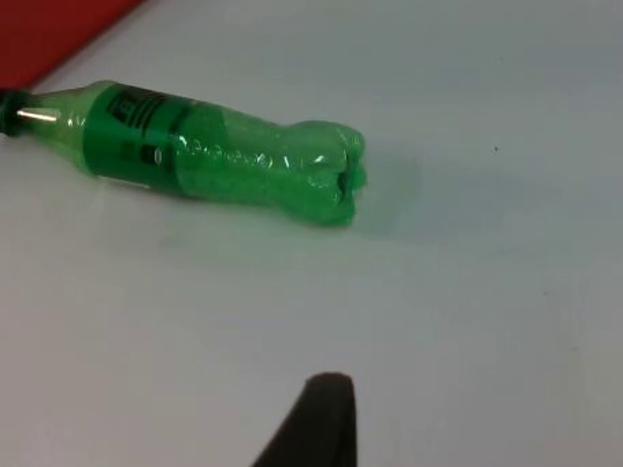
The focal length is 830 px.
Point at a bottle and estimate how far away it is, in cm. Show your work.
Position in the image: (178, 145)
Edges: (165, 190), (184, 99)
Size in pixels = √((184 - 165)² + (190 - 99)²) = 93 px
True size ≈ 5.4 cm
Depth = focal length × true size / size in pixels = 830 × 5.4 / 93 = 48.2 cm
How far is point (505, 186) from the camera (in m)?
0.507
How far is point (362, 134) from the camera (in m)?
0.541
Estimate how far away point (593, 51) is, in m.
0.586
